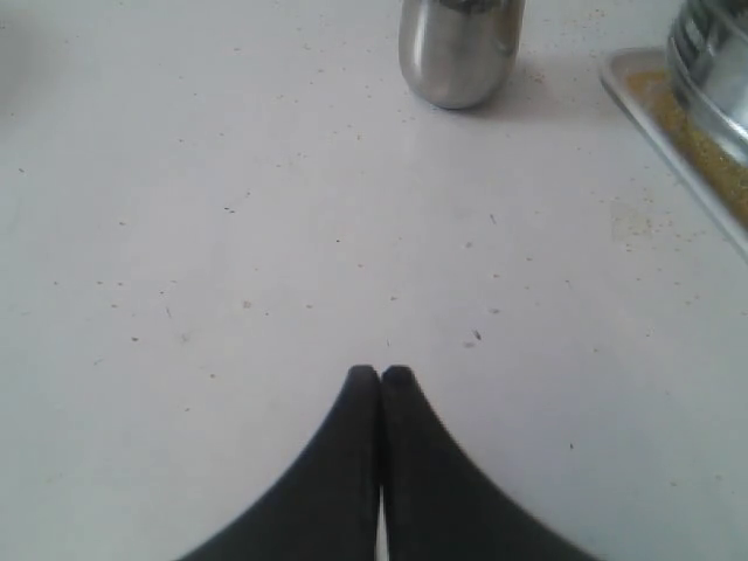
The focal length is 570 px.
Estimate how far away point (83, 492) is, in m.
0.22
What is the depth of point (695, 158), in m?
0.35
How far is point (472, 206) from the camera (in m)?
0.33
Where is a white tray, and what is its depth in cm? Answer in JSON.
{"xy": [655, 98], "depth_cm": 38.3}
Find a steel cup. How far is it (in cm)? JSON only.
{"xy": [458, 48], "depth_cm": 34.7}
